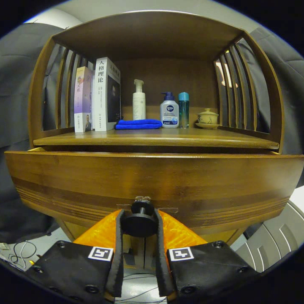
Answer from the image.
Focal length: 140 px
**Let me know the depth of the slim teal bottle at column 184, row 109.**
0.433 m

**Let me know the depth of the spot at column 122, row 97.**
0.515 m

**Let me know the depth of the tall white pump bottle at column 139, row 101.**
0.424 m

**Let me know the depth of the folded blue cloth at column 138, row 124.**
0.392 m

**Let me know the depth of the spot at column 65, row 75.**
0.321 m

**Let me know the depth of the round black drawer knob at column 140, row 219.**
0.115 m

